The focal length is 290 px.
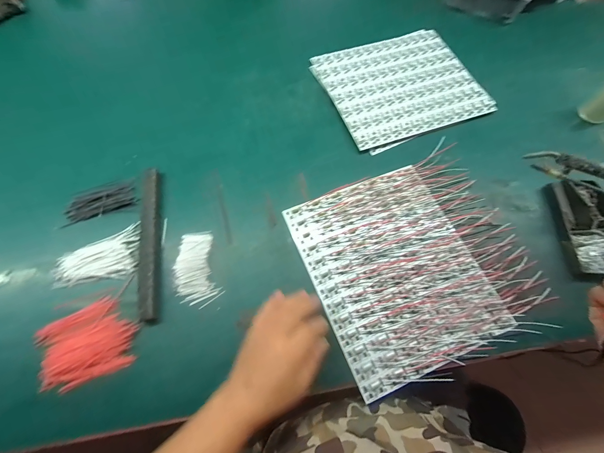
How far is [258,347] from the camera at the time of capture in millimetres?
313

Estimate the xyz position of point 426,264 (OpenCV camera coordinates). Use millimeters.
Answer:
(186, 56, 439)

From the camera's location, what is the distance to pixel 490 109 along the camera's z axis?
0.563 metres

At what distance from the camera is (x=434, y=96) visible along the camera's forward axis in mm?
569

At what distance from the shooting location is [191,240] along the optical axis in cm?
43.8

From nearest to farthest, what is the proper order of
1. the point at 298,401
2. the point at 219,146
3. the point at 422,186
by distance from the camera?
1. the point at 298,401
2. the point at 422,186
3. the point at 219,146

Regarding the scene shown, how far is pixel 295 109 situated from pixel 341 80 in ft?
0.376

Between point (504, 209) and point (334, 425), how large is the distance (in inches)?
17.04

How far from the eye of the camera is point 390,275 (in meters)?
0.434

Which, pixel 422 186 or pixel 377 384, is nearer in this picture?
pixel 377 384

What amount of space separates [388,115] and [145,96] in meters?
0.594

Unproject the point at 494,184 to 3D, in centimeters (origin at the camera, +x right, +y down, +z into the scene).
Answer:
(33.7, -7.4, 51.1)

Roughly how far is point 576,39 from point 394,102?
22.29 inches

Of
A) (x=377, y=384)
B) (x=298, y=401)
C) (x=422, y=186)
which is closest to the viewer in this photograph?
(x=298, y=401)

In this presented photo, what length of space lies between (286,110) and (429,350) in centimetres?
46.6

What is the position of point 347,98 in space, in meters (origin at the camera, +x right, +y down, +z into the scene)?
(0.088, -0.244, 0.559)

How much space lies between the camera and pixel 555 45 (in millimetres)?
707

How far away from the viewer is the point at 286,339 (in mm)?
315

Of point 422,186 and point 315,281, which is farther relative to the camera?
point 422,186

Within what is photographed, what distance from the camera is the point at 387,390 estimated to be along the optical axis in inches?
14.91

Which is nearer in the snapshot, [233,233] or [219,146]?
[233,233]

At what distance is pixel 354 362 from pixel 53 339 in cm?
39.7

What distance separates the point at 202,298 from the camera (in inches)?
16.18
